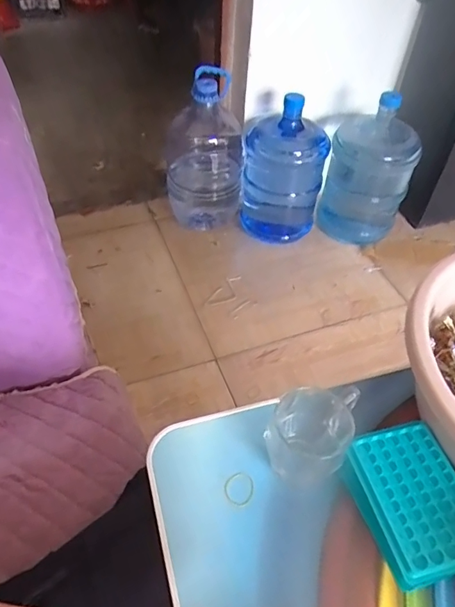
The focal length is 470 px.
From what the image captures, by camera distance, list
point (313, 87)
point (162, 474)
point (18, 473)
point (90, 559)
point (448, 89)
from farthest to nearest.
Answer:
point (313, 87)
point (448, 89)
point (18, 473)
point (162, 474)
point (90, 559)

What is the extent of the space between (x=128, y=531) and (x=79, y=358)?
280 mm

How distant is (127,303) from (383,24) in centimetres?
111.4

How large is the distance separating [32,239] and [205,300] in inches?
31.58

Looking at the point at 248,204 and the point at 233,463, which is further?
the point at 248,204

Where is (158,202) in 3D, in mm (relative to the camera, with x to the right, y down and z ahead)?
(-231, -340, 1560)

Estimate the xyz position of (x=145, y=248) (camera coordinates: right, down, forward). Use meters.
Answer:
(-0.251, -0.168, 1.431)

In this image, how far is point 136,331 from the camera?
1.21 m

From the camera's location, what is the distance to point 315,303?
4.371 feet

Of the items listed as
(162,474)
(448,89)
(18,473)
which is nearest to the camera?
(162,474)

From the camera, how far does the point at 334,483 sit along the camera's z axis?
451 mm

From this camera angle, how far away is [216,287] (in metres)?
1.34

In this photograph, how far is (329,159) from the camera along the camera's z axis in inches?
55.95

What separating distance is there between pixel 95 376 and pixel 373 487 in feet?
1.25

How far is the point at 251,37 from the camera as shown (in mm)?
1263

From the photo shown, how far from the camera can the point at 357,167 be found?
1488 millimetres

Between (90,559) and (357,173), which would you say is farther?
(357,173)

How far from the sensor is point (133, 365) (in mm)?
1158

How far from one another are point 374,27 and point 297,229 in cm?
63.4

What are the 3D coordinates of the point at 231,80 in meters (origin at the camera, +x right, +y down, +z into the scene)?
(0.010, -0.640, 1.342)

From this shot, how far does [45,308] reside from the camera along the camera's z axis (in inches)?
22.15

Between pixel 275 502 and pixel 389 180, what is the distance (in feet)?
3.65

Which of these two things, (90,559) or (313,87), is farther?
(313,87)
